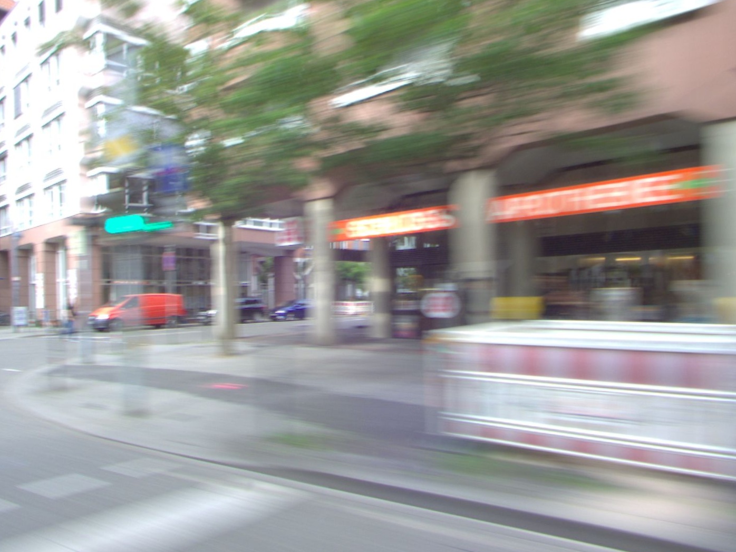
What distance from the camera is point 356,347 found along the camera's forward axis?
48.4ft

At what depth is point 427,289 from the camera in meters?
16.4

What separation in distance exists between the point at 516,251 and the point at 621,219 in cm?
514

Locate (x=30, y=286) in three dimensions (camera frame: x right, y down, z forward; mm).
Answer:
(-22598, 616, 32954)

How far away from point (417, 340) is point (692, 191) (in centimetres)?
863

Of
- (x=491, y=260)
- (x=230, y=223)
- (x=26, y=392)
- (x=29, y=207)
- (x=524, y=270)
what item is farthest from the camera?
(x=29, y=207)

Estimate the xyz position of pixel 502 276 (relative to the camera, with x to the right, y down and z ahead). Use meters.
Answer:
(3.76, 0.03, 14.96)

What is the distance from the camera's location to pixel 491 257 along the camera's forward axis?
1217 cm

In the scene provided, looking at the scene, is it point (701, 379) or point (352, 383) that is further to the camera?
point (352, 383)

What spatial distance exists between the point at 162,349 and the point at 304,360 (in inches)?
212

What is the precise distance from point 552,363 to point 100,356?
12345 millimetres

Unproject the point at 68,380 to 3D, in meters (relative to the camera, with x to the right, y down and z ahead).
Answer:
(-5.65, 1.90, 9.28)

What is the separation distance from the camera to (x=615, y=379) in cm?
421

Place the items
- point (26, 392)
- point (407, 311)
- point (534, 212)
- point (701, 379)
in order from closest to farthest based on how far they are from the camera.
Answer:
point (701, 379) → point (26, 392) → point (534, 212) → point (407, 311)

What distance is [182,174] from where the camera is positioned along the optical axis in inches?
288

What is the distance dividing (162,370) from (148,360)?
1950mm

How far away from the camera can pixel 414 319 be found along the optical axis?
1820 centimetres

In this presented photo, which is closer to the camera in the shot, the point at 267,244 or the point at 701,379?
the point at 701,379

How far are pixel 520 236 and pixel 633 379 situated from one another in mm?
10581

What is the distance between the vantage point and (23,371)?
1040cm

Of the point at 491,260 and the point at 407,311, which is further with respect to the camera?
the point at 407,311

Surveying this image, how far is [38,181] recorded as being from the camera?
99.1 feet

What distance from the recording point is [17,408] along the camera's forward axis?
6994mm
